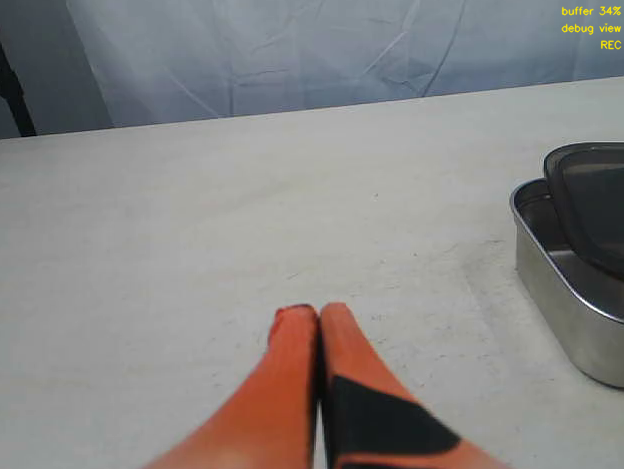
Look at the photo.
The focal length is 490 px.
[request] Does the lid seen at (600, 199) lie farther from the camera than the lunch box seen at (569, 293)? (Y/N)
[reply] Y
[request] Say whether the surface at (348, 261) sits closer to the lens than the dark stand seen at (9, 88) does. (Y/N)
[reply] Y
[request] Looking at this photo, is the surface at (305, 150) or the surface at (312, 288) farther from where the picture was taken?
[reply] The surface at (305, 150)
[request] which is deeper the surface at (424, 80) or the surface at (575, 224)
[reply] The surface at (424, 80)
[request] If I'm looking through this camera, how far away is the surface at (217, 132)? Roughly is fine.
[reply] 63 centimetres
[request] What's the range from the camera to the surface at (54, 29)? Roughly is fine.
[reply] 63 centimetres
